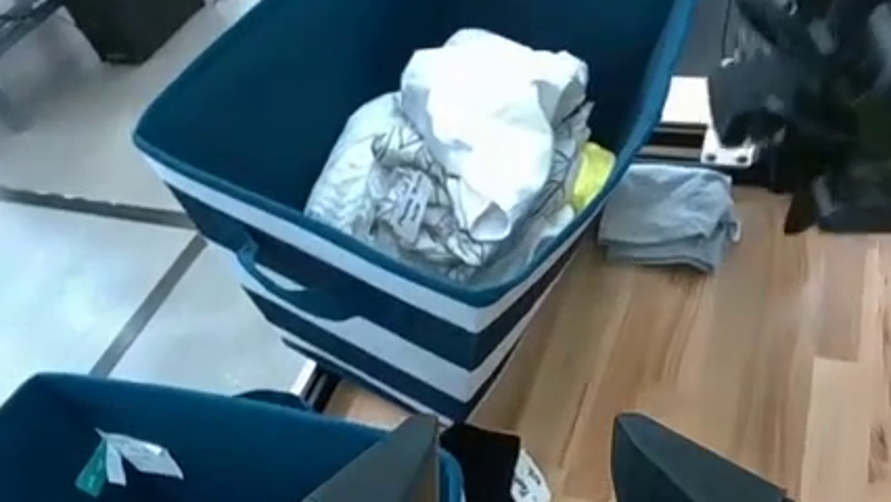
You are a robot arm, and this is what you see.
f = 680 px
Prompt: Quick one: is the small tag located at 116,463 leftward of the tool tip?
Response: Yes.

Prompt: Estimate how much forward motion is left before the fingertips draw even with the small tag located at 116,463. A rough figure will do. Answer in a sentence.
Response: Counting only the direction the gripper points, the small tag located at 116,463 is ahead of the jaw tips by 26cm.

